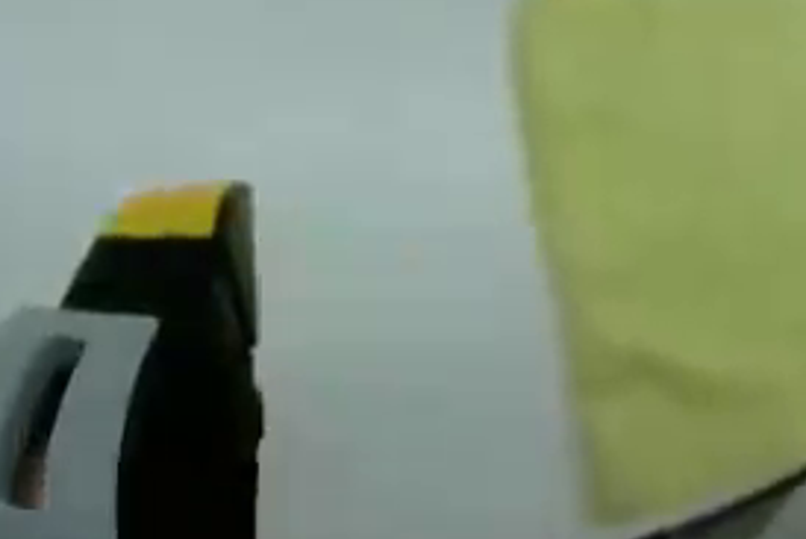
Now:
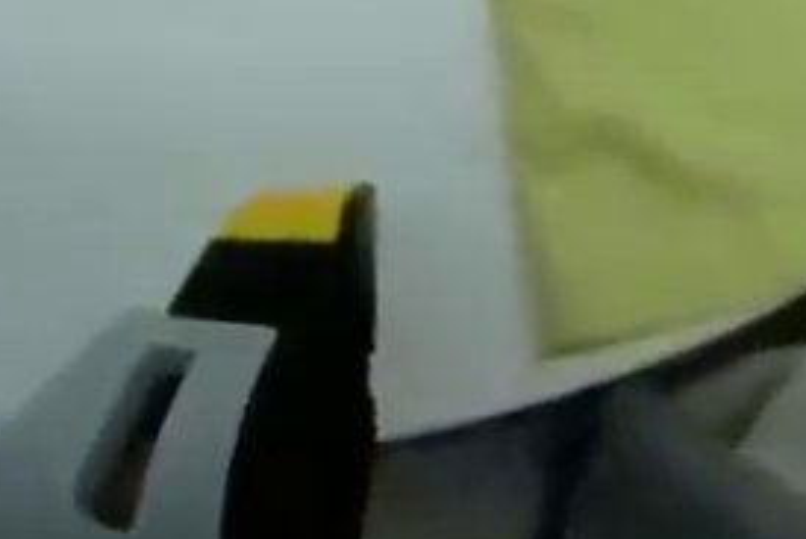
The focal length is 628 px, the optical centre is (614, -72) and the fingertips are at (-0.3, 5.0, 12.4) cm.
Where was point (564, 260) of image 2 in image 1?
[611, 446]
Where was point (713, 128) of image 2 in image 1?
[739, 348]
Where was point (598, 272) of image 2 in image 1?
[640, 460]
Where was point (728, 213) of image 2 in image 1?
[754, 410]
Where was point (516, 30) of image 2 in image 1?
[570, 291]
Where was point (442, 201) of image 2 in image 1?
[502, 384]
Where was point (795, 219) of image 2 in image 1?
out of view
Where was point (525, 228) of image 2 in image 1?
[577, 410]
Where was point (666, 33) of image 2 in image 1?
[696, 279]
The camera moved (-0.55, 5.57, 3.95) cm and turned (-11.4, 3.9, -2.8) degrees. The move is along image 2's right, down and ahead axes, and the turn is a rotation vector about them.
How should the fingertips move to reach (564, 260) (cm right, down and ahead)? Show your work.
Same point in image 1: (611, 446)
Lens distortion: too large to triangulate
Depth ≈ 14.0 cm
Right of the camera ≈ -1.3 cm
Down from the camera ≈ 8.2 cm
Offset = (right, down, depth) - fingertips = (-1.3, 8.2, 14.0) - (-0.3, 5.0, 12.4) = (-1.0, 3.2, 1.6) cm
Is that point where the fingertips would close? no
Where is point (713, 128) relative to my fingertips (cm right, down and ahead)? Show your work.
Same point in image 1: (739, 348)
Lens distortion: too large to triangulate
Depth ≈ 18.0 cm
Right of the camera ≈ 3.0 cm
Down from the camera ≈ 6.0 cm
Offset = (right, down, depth) - fingertips = (3.0, 6.0, 18.0) - (-0.3, 5.0, 12.4) = (3.3, 1.0, 5.6) cm
Is that point where the fingertips would close? no
